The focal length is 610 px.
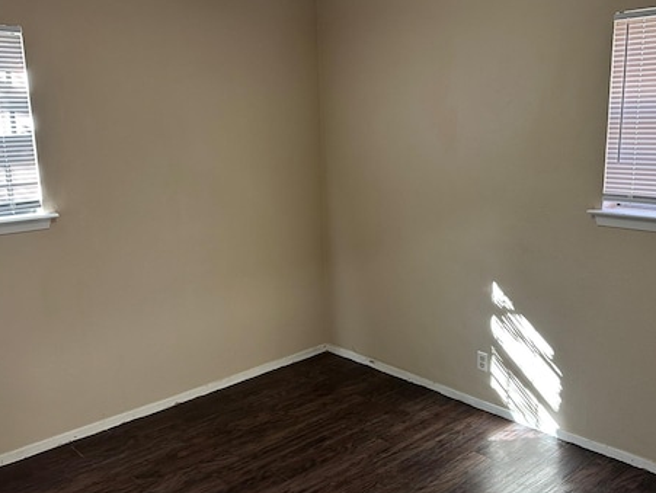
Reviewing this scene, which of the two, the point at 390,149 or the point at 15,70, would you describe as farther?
the point at 390,149

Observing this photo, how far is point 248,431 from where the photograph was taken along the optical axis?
3.33m

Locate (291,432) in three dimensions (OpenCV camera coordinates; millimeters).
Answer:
(-193, 1005, 3287)

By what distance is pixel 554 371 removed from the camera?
121 inches

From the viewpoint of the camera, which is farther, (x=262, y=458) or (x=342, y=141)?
(x=342, y=141)

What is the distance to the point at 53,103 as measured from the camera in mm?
3034

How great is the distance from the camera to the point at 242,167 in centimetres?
379

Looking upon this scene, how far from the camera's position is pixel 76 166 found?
315 cm

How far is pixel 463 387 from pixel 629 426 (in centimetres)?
98

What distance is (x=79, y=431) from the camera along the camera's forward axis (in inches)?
131

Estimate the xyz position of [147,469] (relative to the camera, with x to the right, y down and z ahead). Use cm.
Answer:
(-87, 109, 301)

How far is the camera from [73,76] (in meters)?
3.08

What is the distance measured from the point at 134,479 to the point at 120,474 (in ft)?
0.30

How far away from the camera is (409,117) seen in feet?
11.6

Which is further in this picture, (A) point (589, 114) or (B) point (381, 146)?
(B) point (381, 146)

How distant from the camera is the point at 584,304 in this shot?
2896 millimetres

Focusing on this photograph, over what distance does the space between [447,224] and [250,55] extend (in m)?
1.57

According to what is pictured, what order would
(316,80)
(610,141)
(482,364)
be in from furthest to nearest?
1. (316,80)
2. (482,364)
3. (610,141)

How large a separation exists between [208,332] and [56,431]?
971 mm

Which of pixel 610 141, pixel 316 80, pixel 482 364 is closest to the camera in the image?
pixel 610 141

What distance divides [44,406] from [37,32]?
185 cm

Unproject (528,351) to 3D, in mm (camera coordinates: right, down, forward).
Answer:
(1073, 559, 3177)

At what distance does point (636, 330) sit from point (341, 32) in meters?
2.49
